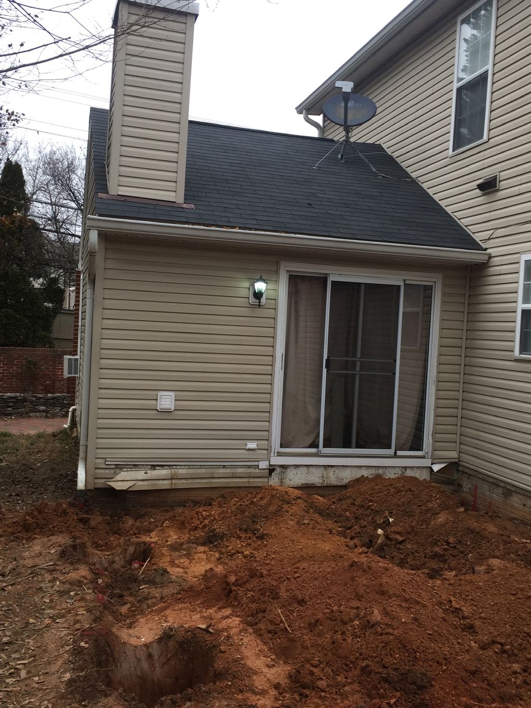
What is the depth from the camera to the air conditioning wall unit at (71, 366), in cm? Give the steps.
Edge pixels: (71, 355), (71, 377)
Physical span across the view ≈ 35.0 cm
Apparent span = 377 - 355 = 22 px
Focal length ≈ 580 px
Distance = focal length · physical span / apparent span = 580 · 35.0 / 22 = 922.7 cm
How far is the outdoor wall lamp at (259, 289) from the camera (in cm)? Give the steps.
Edge pixels: (261, 276), (256, 305)
Physical span across the view ≈ 31.4 cm
Apparent span = √((261 - 256)² + (305 - 276)²) = 29 px
Distance = focal length · physical span / apparent span = 580 · 31.4 / 29 = 628.0 cm
